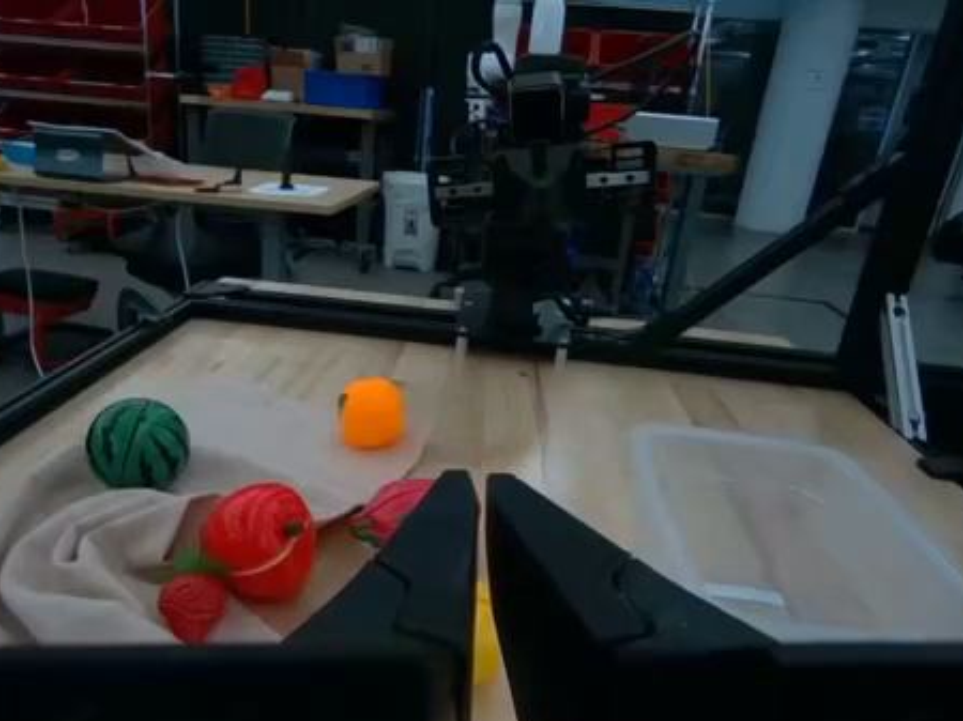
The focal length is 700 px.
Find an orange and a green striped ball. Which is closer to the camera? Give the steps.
Orange: at (373, 399), depth ≈ 51.7 cm
Green striped ball: at (140, 435), depth ≈ 42.6 cm
Comparison: 42.6 < 51.7
Closer: green striped ball
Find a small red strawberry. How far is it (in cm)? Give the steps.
Pixel: (191, 600)
Edges: (159, 607), (223, 607)
Size in pixels = 223 - 159 = 64 px
Actual size ≈ 3.0 cm
Depth = focal length · actual size / size in pixels = 700 · 3.0 / 64 = 32.8 cm
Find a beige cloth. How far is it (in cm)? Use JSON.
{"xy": [43, 585], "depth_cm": 32.7}
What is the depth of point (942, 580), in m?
0.428
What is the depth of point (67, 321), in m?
2.890
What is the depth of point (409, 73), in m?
4.989
